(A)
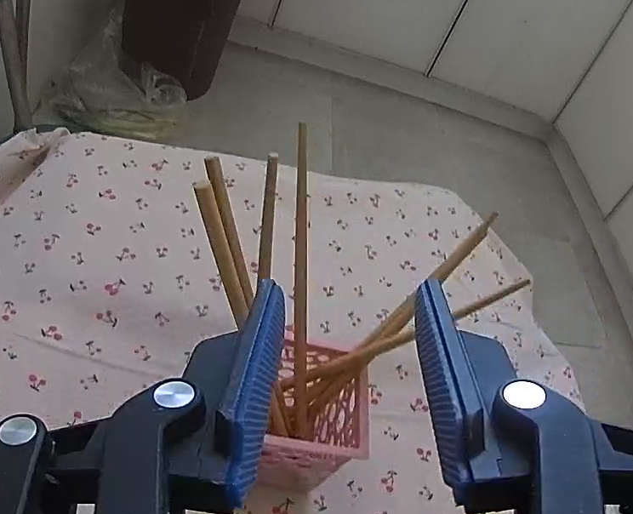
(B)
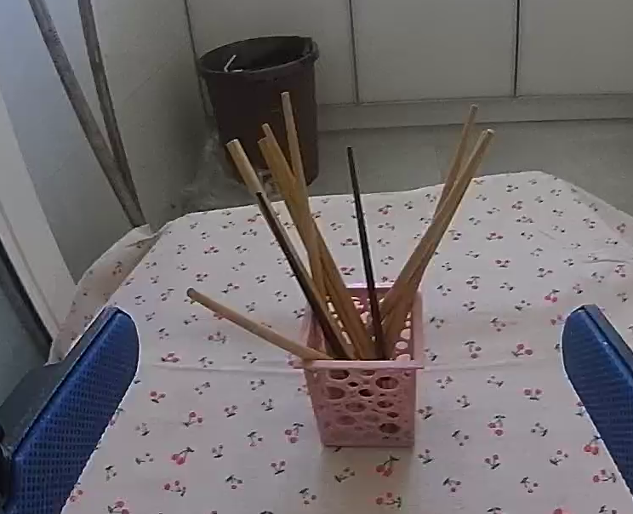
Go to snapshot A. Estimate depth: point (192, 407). 8.1 cm.
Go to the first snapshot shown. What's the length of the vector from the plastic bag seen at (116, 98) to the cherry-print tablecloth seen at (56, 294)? 60.1 cm.
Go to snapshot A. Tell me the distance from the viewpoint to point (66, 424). 33.2 cm.
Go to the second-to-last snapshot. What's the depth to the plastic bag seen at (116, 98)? 87.8 cm.
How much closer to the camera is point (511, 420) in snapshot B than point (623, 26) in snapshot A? 68.8 cm.
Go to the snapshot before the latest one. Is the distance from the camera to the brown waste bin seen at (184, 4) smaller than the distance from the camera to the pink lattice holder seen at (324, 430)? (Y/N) N.
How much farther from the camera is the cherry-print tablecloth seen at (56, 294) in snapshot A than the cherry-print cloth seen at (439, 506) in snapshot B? 6.8 cm.
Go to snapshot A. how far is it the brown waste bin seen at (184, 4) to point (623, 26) 104.5 cm.
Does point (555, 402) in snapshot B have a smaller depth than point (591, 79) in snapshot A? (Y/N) Y.
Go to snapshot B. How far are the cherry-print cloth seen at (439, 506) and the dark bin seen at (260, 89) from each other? 83.6 cm.
